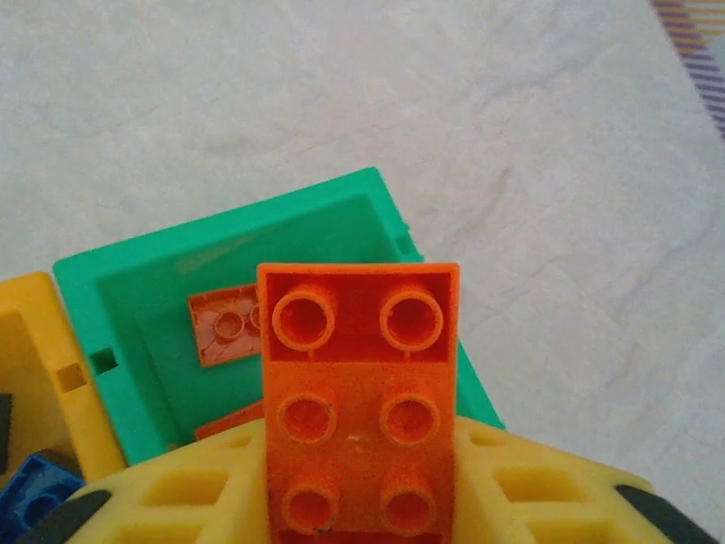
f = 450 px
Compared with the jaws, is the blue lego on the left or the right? left
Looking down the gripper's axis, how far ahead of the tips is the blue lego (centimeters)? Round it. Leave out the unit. 5
